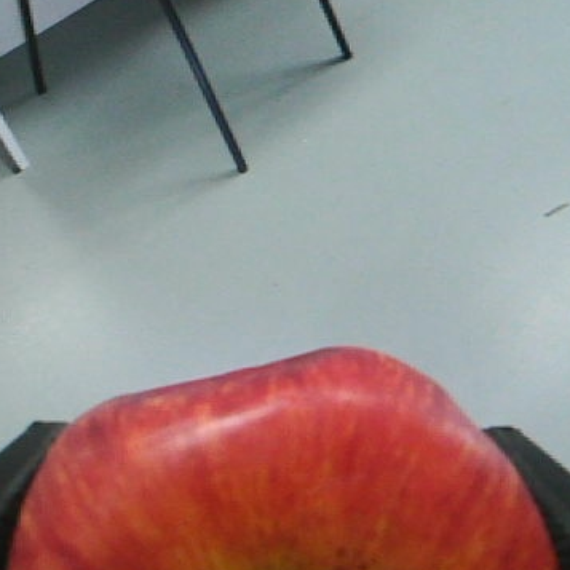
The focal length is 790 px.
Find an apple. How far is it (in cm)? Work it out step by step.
Position in the image: (300, 524)
Edge pixels: (19, 520), (542, 520)
Size in the image = 542 − 19 = 523 px
Real size ≈ 5.8 cm
Depth = focal length × real size / size in the image = 790 × 5.8 / 523 = 8.8 cm
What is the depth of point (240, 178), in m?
1.449
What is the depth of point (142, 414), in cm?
8.9
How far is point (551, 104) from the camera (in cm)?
146.7
